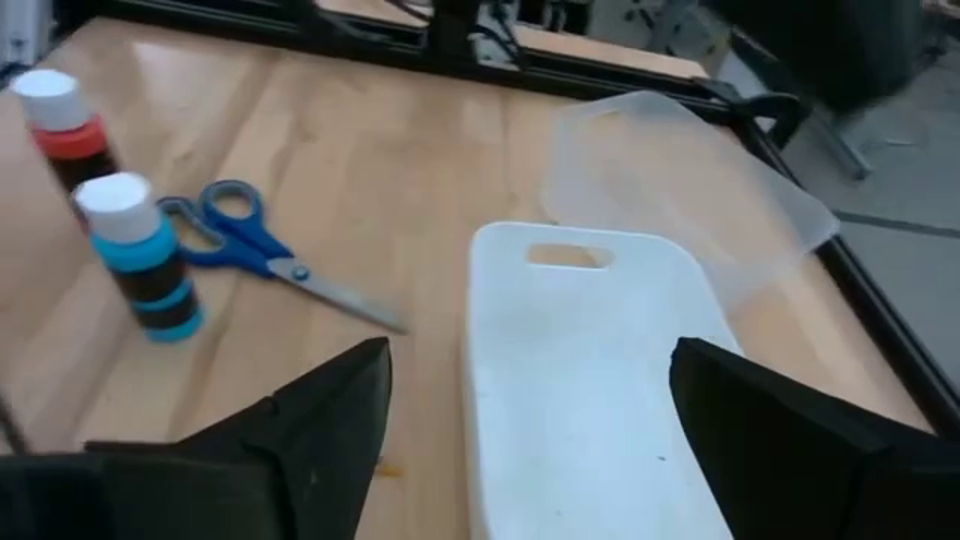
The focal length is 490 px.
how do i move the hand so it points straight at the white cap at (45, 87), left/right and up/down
left 24.1 centimeters, up 5.8 centimeters
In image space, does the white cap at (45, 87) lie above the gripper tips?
yes
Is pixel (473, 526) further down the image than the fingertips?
yes
